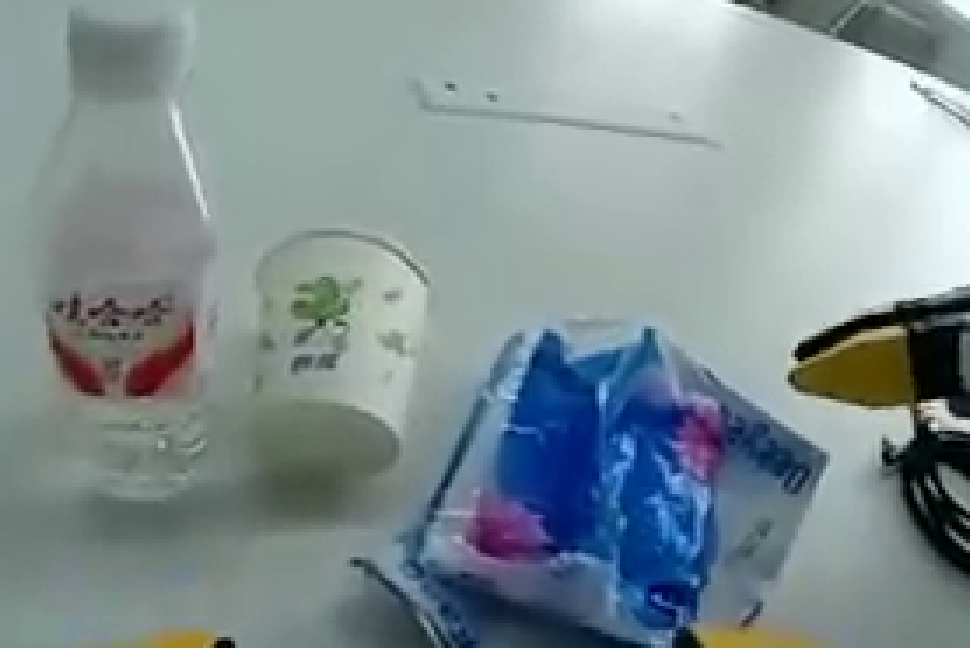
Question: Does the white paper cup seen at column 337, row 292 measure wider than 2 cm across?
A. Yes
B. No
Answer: A

